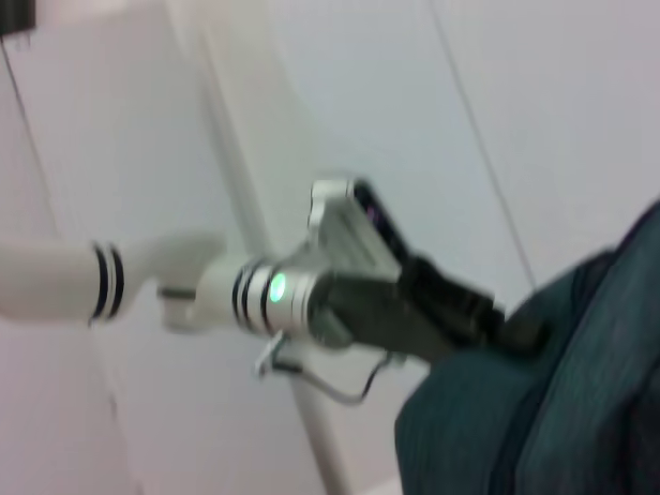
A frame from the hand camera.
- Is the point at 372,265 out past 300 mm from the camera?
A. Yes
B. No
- A.
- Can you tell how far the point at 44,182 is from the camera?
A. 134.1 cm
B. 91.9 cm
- A.
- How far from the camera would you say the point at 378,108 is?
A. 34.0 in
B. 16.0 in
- A.
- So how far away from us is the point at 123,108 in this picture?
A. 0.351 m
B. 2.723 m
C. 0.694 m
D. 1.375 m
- D.
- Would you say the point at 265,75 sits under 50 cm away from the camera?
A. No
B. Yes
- A.
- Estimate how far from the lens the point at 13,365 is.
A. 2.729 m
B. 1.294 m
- B.
